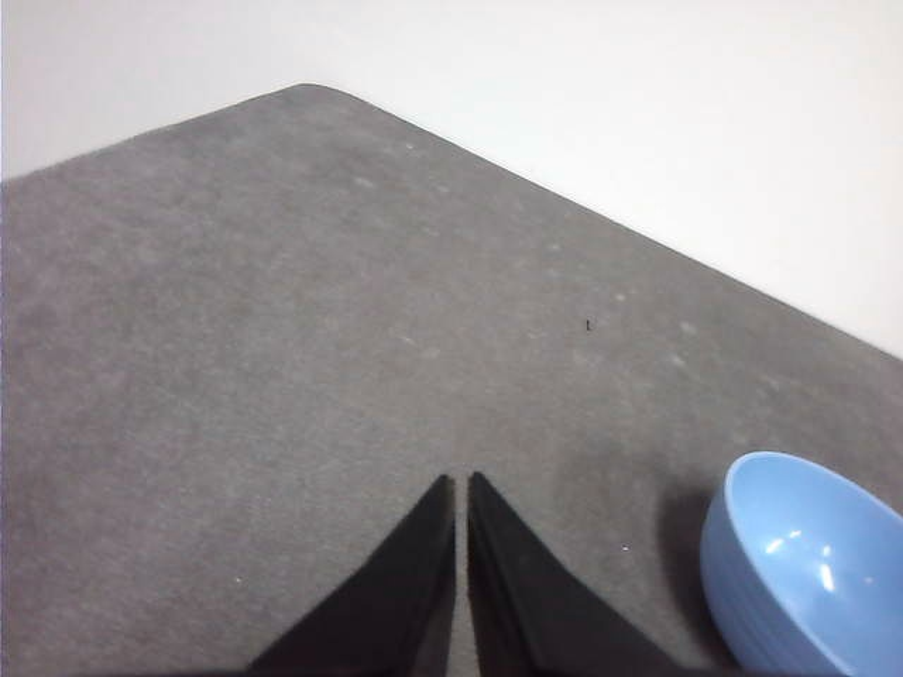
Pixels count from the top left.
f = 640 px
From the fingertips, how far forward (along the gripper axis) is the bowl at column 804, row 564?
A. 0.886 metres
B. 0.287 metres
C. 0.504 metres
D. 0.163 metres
D. 0.163 metres
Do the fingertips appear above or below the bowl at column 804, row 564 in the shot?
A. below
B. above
B. above
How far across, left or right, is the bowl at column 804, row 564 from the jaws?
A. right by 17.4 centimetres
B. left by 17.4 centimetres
A. right by 17.4 centimetres
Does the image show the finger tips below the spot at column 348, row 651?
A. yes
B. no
B. no
